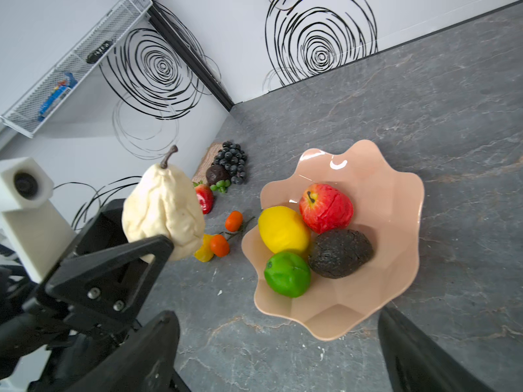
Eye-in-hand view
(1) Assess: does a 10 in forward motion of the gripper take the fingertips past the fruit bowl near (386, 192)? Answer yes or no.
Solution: yes
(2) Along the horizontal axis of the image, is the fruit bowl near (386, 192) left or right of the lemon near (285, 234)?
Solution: right
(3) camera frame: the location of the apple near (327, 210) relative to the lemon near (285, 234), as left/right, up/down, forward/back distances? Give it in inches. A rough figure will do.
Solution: right 2 in, up 1 in, back 1 in
